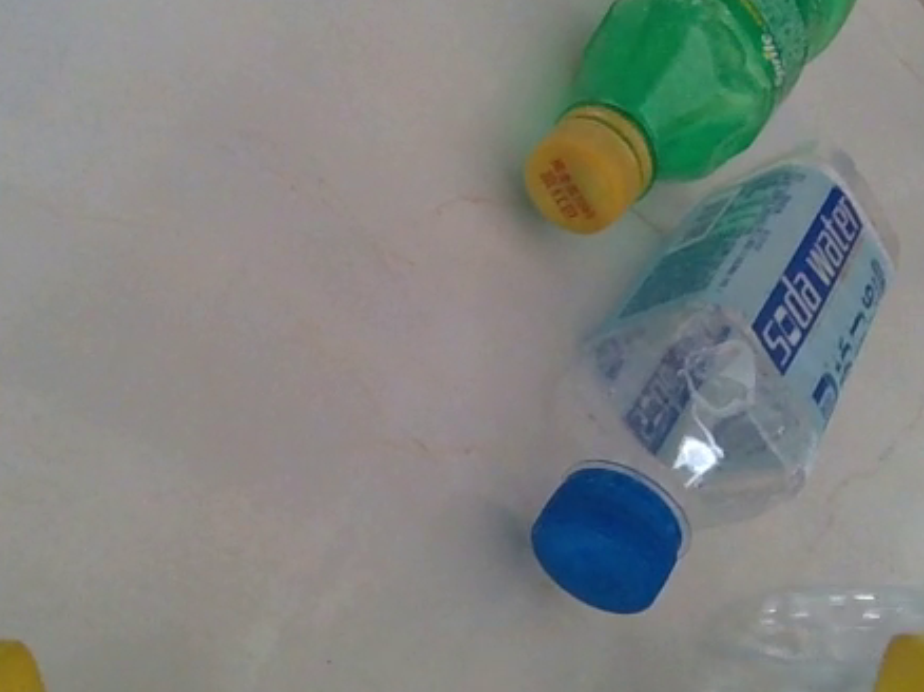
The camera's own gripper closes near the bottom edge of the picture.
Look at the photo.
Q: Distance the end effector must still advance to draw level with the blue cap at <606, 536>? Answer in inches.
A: 3.1 in from the fingertips.
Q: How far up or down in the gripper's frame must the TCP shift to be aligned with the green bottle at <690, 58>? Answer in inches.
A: The TCP, moving up or down in the tool frame to center on the green bottle at <690, 58>, needs to go 2.0 in up.
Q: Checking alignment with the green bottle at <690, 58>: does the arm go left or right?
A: From what I can see, right.
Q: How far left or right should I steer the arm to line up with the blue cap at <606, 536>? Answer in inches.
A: Roughly 1.3 in to the right for the blue cap at <606, 536>.
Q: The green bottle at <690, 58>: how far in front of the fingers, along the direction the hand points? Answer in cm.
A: About 17.4 cm, forward only.
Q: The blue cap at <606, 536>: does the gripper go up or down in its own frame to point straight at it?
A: In the gripper frame, the vertical direction toward the blue cap at <606, 536> is down.
